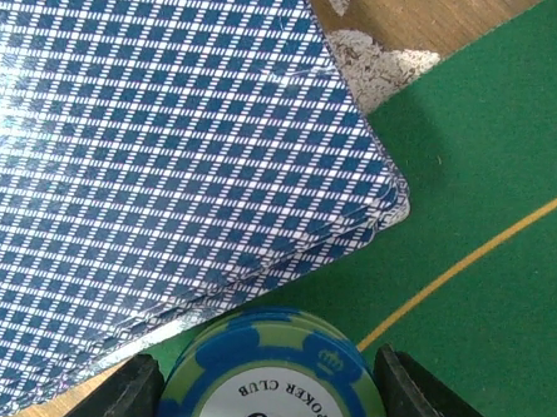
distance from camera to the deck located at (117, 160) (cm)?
Maybe 8.3 centimetres.
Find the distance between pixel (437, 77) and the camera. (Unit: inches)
Depth: 3.9 inches.
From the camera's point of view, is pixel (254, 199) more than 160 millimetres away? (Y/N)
N.
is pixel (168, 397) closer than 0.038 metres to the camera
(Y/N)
N.
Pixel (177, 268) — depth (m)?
Roughly 0.083 metres from the viewpoint.
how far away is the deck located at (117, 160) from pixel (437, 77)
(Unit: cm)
Best guess: 6.4 centimetres.
